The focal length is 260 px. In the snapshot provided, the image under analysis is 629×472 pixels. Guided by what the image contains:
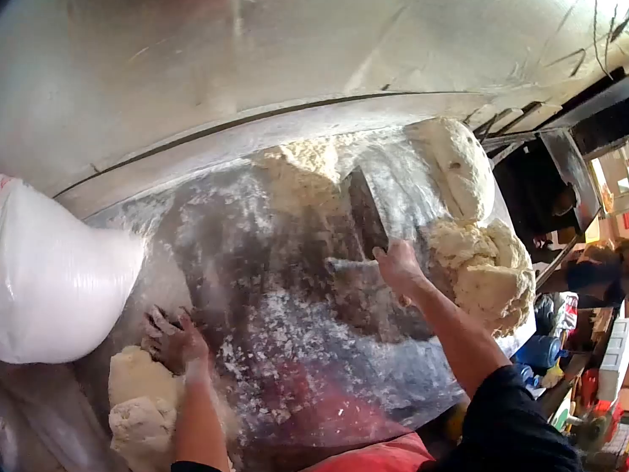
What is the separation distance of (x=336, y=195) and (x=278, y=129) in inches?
8.04

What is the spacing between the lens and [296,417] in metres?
0.469

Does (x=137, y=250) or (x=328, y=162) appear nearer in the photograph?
(x=137, y=250)

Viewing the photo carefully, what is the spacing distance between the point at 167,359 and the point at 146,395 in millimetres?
111

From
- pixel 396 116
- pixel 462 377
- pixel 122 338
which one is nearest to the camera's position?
pixel 462 377

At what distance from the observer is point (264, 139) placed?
491mm

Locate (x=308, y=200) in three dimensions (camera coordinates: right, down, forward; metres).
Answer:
(-0.014, -0.076, 0.559)

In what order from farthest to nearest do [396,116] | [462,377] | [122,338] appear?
1. [396,116]
2. [122,338]
3. [462,377]

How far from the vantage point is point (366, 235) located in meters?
0.536

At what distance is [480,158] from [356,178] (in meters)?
0.405

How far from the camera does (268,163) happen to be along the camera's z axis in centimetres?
56.4

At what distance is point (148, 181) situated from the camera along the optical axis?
492 mm

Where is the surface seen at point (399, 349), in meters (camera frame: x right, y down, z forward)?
(0.195, 0.263, 0.539)

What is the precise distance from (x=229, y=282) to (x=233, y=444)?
386mm

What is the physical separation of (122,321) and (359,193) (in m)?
0.596

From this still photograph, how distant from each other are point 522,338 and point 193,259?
971 millimetres

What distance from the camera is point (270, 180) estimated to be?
561mm

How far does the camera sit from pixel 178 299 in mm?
483

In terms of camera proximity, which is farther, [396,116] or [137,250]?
[396,116]

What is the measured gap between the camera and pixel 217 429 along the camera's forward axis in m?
0.312

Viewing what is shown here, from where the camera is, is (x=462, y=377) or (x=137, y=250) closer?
(x=462, y=377)

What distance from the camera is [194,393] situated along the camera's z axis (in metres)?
0.361

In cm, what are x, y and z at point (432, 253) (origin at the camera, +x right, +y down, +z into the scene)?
(28.9, 4.2, 59.2)
